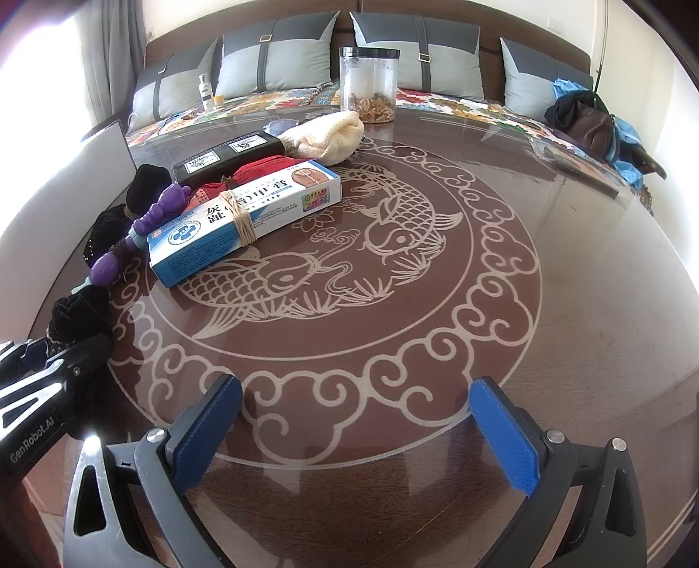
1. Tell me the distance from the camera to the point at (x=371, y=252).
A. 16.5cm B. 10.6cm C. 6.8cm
A.
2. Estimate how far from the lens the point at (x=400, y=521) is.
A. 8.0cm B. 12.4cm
A.
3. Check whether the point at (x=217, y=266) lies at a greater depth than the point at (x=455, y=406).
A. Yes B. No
A.
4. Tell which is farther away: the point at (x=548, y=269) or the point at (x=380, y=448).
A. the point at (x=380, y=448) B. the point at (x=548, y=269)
B.
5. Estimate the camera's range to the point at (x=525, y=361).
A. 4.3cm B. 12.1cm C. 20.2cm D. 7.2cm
B.
